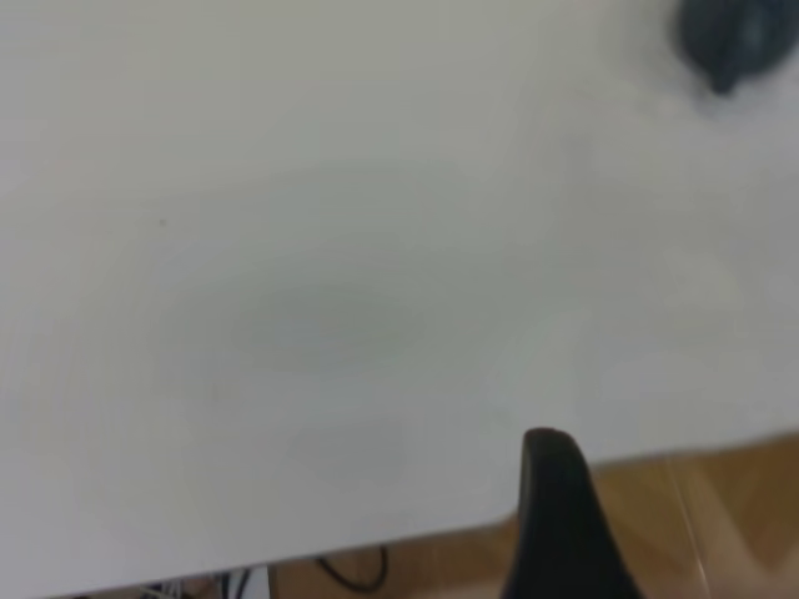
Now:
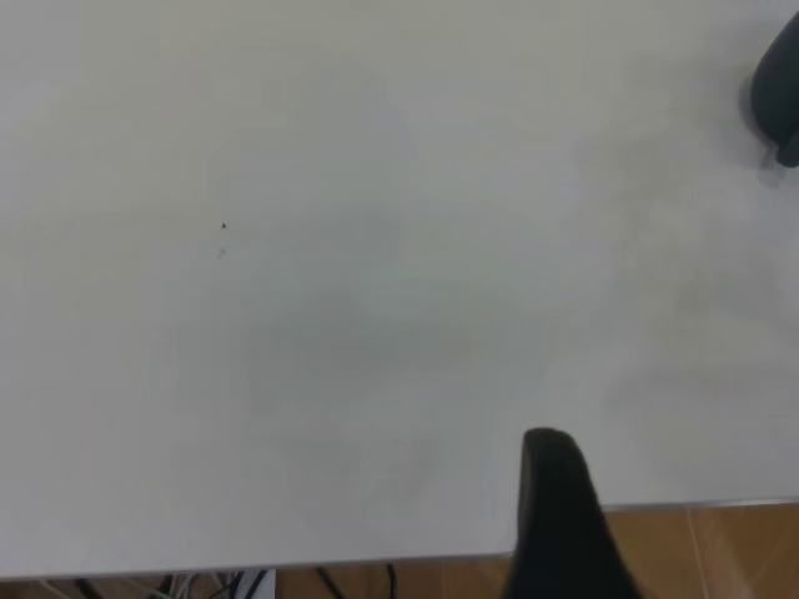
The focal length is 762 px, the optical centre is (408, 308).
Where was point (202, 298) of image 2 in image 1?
[148, 303]
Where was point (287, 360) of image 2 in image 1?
[244, 357]
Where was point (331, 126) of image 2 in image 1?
[261, 109]
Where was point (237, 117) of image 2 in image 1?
[162, 110]
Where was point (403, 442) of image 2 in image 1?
[371, 426]
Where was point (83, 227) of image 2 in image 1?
[13, 243]
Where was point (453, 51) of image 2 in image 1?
[378, 18]
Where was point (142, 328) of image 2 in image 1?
[89, 342]
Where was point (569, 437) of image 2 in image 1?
on the gripper
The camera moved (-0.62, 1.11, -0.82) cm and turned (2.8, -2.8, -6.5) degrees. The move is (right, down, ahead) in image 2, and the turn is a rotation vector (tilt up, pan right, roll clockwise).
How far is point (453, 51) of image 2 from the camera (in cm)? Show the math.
Match in image 1: (378, 18)
Lens distortion: small
Without the rotation = (378, 18) rotated by (-2.8, 2.8, 6.5) degrees = (446, 60)
Shift in y = 60 − 51 = 9 px, too small to triangulate
Estimated depth ≈ 62.5 cm
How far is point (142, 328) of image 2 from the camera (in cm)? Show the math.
Match in image 1: (89, 342)
Lens distortion: small
Without the rotation = (89, 342) rotated by (-2.8, 2.8, 6.5) degrees = (127, 345)
Shift in y = 345 − 328 = 17 px
Pixels from centre = 345 − 308 = 37 px
Depth = (focal length × move down − pixels from centre × move ahead) ÷ shift = (762 × 1.11 − 37 × (-0.82)) ÷ 17 = (845.82 − (-30.34)) ÷ 17 = 876.16 ÷ 17 = 51.5 cm
